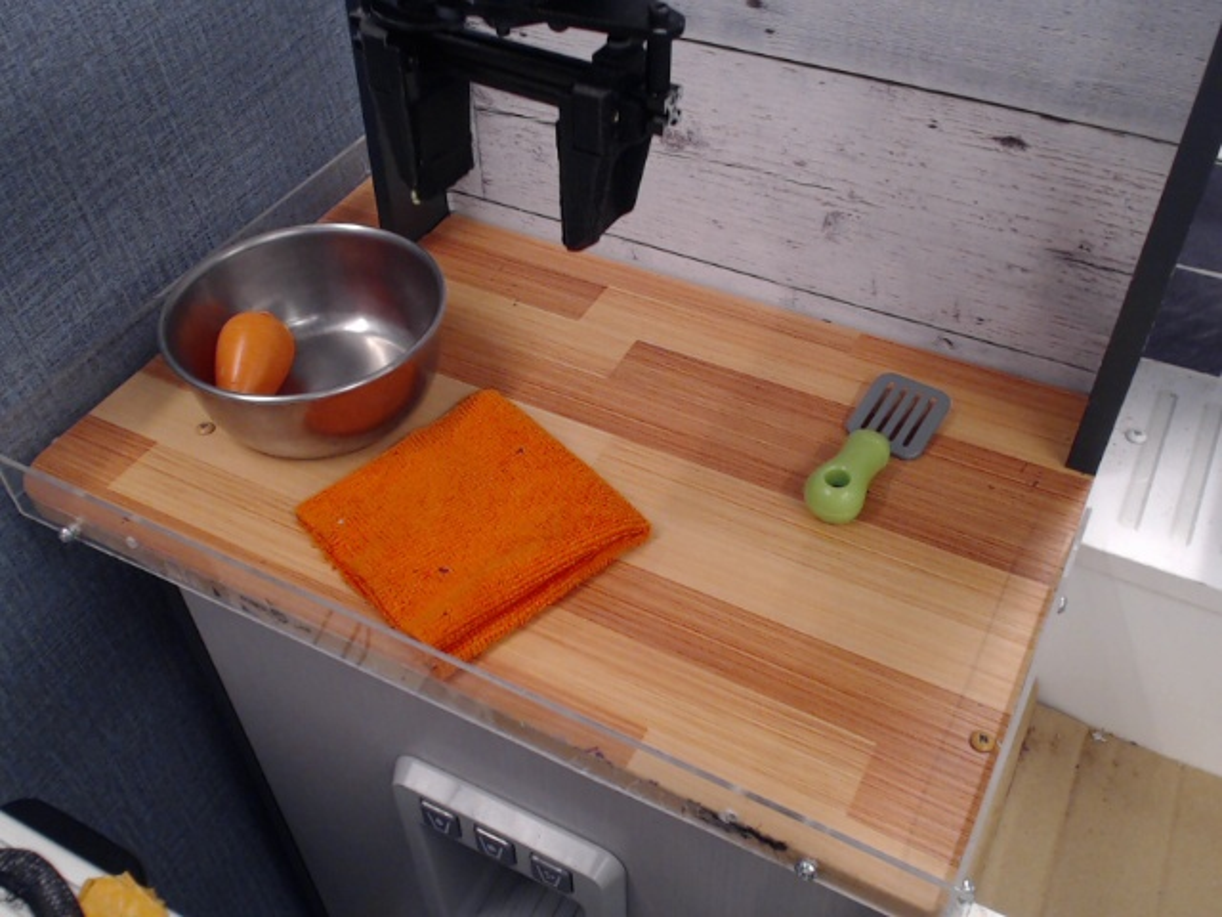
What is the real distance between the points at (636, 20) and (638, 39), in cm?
0.6
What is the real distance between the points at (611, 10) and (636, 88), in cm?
2.0
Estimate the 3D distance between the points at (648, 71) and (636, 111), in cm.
1.1
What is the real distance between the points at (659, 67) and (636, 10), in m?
0.015
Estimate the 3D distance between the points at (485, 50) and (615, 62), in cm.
4.2
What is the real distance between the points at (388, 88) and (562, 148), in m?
0.057
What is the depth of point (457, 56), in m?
0.319
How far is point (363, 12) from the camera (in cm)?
32.9
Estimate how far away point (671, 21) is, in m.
0.286
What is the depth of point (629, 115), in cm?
30.3
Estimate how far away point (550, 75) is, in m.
0.307
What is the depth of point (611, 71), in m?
0.296
